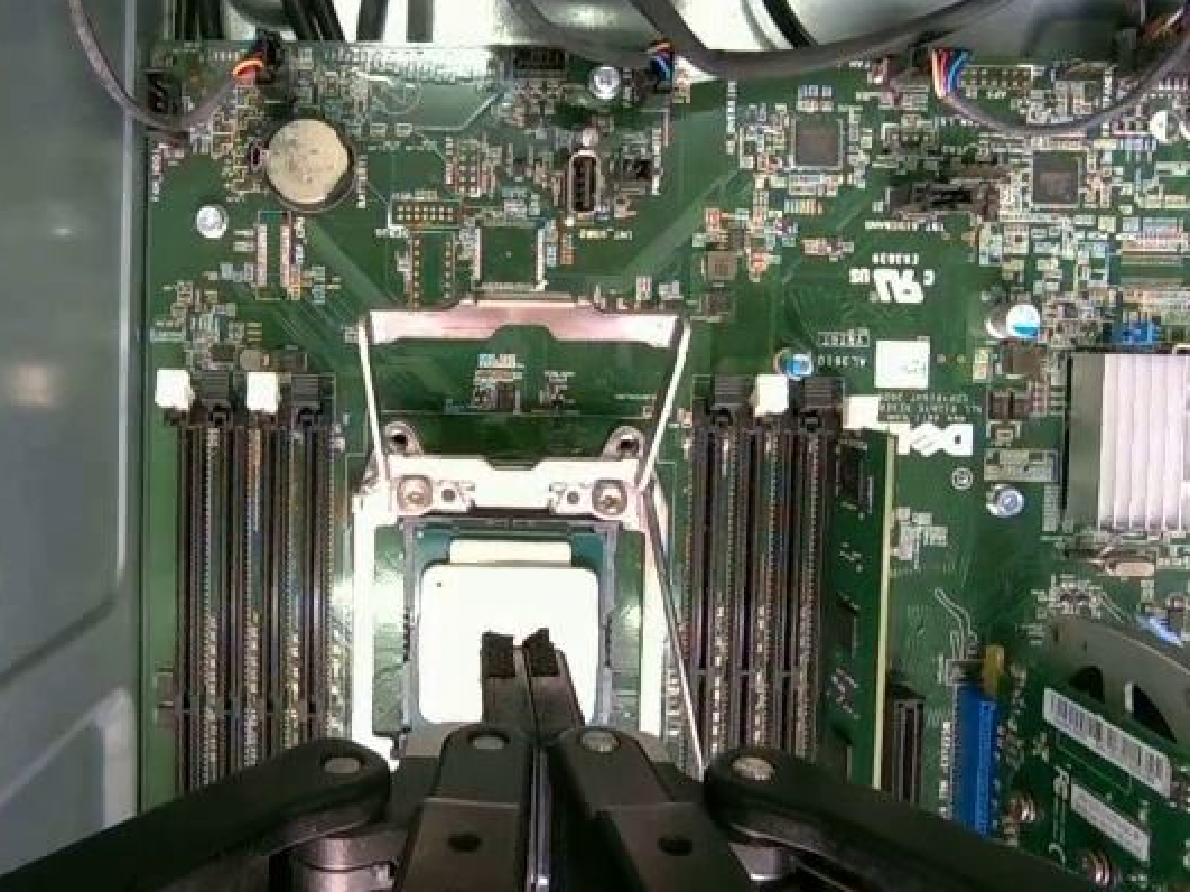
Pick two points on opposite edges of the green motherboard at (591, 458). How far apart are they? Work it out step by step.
Actual span: about 23.0 cm
Edge pixels: (147, 442), (1099, 478)
Span in the image = sqrt((1099 - 147)^2 + (478 - 442)^2) = 953 px
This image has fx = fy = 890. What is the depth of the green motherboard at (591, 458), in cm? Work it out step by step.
Distance = focal length * actual span / span in the image = 890 * 23.0 / 953 = 21.5 cm
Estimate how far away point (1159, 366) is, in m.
0.210
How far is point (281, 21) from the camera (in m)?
0.233
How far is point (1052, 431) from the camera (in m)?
0.219
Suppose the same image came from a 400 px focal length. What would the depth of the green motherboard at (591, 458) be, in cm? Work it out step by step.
Distance = focal length * actual span / span in the image = 400 * 23.0 / 953 = 9.7 cm
